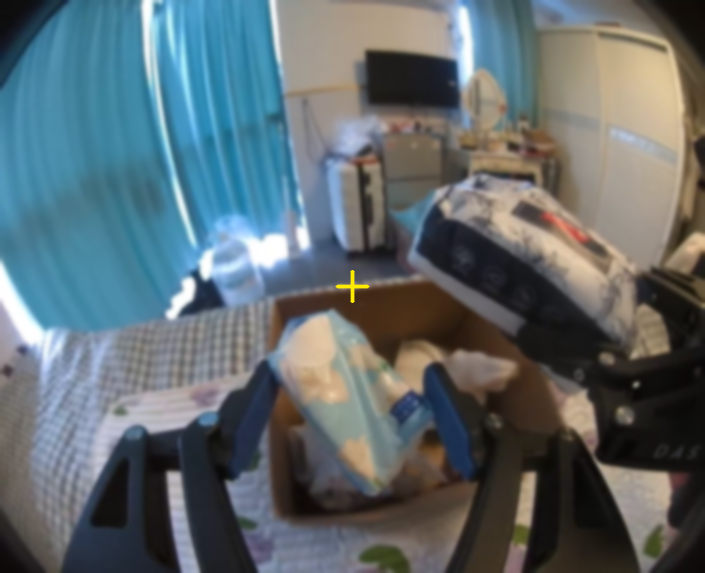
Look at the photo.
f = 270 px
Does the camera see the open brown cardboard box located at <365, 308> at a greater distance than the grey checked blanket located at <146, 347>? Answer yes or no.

no

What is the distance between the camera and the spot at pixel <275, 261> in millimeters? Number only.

1939

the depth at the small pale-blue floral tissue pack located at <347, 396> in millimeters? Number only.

90

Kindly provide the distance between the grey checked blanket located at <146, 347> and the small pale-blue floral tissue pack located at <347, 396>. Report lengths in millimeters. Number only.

417

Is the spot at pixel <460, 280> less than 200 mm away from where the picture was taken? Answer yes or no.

yes

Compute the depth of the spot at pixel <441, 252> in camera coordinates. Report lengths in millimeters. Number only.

109

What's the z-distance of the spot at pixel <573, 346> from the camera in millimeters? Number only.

76

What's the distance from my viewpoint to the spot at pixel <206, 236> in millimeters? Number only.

1894

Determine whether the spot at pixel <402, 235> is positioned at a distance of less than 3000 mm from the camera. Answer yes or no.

yes

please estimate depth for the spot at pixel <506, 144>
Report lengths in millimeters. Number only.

1580

